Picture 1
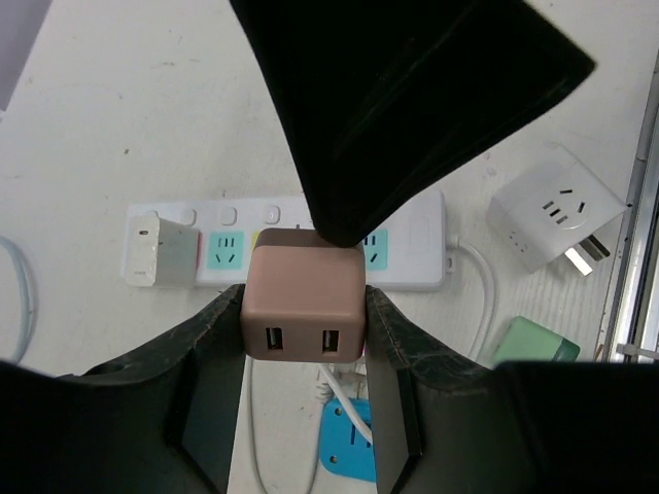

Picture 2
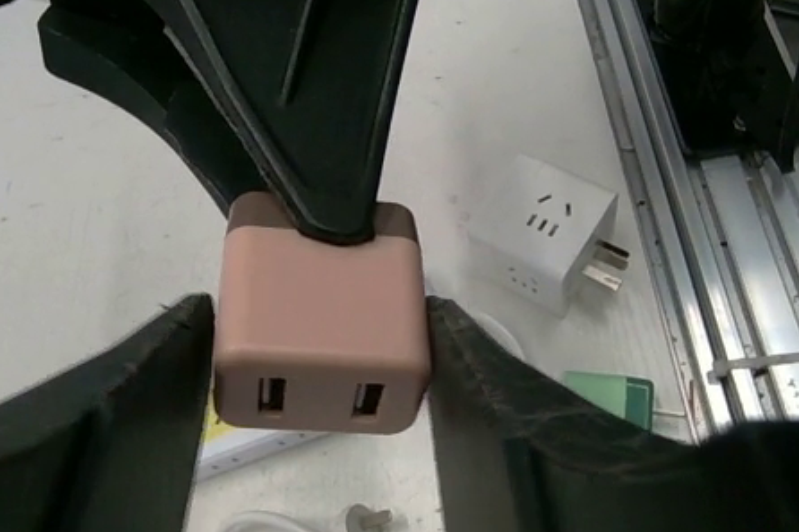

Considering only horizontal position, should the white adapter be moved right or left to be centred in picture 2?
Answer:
left
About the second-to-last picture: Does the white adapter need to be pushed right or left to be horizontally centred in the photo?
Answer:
left
